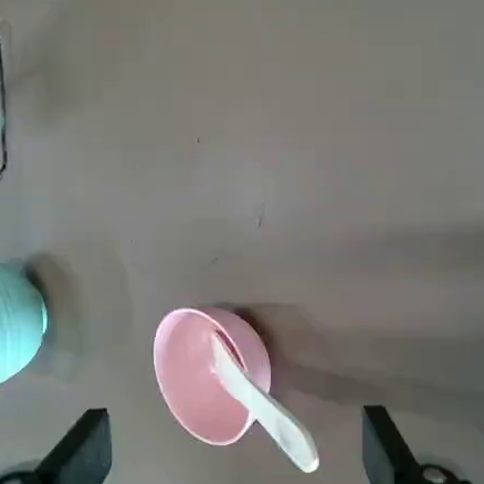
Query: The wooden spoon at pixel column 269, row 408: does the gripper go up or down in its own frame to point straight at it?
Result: down
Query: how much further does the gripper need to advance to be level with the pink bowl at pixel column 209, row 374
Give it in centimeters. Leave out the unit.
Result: 24.9
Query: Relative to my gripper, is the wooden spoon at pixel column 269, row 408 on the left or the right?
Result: right
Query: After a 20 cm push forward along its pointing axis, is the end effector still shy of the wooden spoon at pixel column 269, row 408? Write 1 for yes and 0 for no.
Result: 0
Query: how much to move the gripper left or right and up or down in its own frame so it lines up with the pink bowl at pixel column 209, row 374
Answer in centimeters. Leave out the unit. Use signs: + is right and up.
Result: (-4.4, -8.6)
